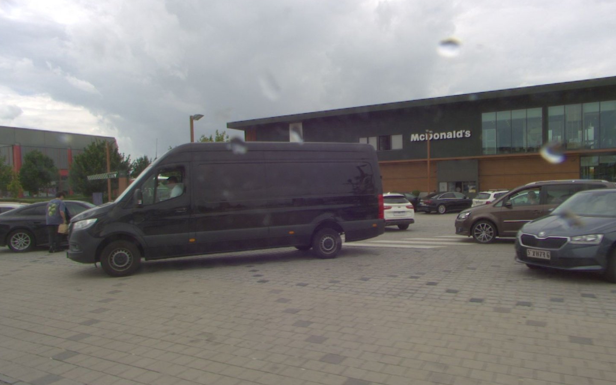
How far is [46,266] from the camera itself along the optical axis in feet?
31.5

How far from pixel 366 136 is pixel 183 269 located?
35863 mm

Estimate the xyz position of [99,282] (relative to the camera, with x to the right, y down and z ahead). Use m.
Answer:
(-3.73, 1.54, 7.66)

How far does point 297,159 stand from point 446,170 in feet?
102

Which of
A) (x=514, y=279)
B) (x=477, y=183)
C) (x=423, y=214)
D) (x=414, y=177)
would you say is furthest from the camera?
(x=414, y=177)

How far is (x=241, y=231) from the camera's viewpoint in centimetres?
898

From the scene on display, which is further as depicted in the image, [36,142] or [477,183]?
[36,142]

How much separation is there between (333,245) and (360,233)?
0.74 metres

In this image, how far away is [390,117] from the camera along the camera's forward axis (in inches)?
1633

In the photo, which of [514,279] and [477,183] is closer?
[514,279]

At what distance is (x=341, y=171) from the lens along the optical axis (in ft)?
32.2

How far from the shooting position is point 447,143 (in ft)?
127

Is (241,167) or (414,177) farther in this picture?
(414,177)

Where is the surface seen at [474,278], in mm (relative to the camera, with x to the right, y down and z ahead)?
(2861, 1419, 7063)

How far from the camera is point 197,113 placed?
2384cm

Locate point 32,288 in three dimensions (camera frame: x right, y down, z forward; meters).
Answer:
(-4.69, 1.57, 7.34)

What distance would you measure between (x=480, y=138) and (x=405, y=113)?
7.46 metres

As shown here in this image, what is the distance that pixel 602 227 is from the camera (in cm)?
624

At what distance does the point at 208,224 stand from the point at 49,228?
6.49m

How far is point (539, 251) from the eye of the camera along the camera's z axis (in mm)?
6761

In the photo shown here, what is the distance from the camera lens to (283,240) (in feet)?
30.6

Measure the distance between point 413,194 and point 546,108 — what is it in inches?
518

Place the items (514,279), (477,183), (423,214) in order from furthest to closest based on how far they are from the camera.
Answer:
(477,183) > (423,214) > (514,279)
